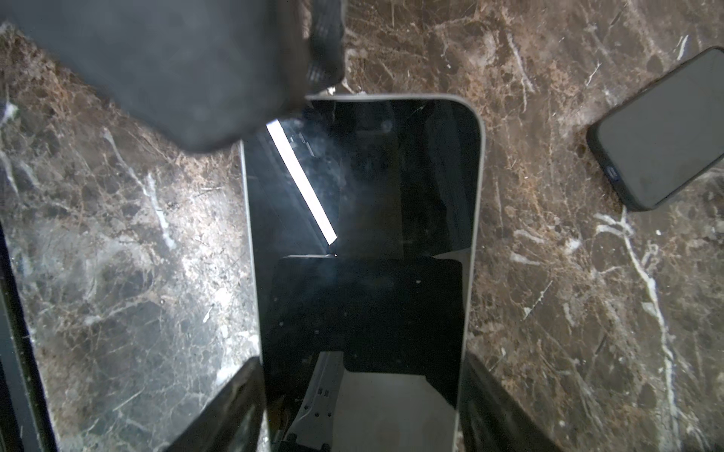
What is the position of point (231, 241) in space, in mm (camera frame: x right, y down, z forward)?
(-82, 10, 158)

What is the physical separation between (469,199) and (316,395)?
8.2 centimetres

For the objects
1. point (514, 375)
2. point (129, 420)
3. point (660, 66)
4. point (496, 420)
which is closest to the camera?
point (496, 420)

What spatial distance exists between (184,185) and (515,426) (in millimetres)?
190

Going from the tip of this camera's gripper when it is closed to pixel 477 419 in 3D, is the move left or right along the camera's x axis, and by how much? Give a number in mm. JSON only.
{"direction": "right", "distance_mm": 37}

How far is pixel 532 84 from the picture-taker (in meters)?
0.196

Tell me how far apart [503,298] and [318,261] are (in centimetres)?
15.1

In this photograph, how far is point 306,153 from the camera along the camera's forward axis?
7.4cm

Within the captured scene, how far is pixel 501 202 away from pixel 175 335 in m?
0.226

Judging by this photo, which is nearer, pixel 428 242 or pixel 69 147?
pixel 428 242

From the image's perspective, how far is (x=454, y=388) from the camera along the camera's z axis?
88mm

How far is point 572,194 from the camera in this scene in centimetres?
19.0

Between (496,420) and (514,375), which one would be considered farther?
(514,375)

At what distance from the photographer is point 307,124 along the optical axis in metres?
0.072

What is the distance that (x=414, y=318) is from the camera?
3.28 inches

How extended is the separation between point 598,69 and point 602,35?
2.9 cm

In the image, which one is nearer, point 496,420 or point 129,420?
point 496,420

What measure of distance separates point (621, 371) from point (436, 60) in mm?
250

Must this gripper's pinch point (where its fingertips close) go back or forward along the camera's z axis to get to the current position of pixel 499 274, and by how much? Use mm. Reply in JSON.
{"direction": "forward", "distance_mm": 82}

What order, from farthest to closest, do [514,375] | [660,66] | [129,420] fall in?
[660,66] > [514,375] > [129,420]

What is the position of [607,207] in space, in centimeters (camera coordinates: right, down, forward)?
(18.8, -1.2, 19.3)

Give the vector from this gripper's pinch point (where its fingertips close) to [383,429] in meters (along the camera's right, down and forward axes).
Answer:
(0.009, 0.020, -0.003)

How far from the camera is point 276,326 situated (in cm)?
8.6

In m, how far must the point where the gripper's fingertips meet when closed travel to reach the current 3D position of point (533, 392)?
0.151

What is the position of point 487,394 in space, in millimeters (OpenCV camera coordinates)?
(36, 45, 72)

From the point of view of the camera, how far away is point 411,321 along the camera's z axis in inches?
3.29

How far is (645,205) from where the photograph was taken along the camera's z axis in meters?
0.187
